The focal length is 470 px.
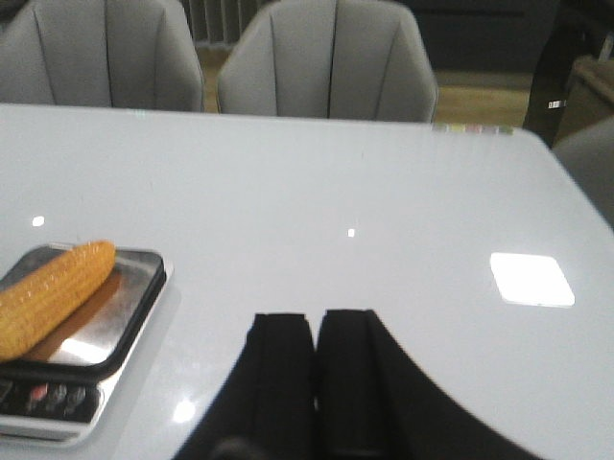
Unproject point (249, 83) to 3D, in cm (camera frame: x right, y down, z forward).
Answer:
(-12.3, -30.6, 107.4)

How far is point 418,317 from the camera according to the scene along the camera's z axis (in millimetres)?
460

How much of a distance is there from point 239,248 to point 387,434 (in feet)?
1.547

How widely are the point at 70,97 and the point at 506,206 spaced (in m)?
1.017

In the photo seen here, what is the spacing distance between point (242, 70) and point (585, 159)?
69.8 centimetres

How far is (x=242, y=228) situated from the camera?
1.886 ft

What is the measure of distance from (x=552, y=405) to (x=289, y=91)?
0.894 meters

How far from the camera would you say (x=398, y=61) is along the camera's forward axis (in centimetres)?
102.4

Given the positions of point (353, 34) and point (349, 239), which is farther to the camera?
point (353, 34)

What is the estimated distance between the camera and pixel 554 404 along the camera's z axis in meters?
0.386

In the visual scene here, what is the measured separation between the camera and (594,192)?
71.3 cm

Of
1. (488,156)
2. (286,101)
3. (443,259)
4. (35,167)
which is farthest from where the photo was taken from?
(286,101)

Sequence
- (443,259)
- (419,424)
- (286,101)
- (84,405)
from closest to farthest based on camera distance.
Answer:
(419,424) < (84,405) < (443,259) < (286,101)

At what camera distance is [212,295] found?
478mm

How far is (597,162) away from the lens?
70.8 cm

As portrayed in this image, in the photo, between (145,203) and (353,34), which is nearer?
(145,203)

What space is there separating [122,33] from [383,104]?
62.7 cm

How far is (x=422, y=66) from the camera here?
0.985 m

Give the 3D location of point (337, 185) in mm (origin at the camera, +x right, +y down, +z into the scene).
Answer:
(47, -47, 663)

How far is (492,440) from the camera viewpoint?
68 mm

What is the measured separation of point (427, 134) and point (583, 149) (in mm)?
232

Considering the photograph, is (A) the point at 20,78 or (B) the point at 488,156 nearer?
(B) the point at 488,156

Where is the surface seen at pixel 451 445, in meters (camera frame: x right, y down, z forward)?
(0.021, 0.032, 0.067)
